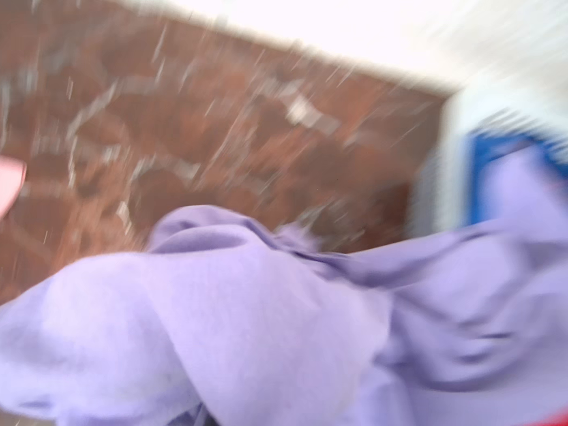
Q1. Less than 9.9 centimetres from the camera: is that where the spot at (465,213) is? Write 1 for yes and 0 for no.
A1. 0

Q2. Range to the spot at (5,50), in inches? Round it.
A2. 12 inches

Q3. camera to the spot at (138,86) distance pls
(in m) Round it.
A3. 0.32 metres

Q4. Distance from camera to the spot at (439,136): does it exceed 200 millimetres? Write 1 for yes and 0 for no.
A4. 1

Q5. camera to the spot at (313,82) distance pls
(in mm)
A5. 391 millimetres

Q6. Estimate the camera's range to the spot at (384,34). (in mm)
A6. 408 millimetres

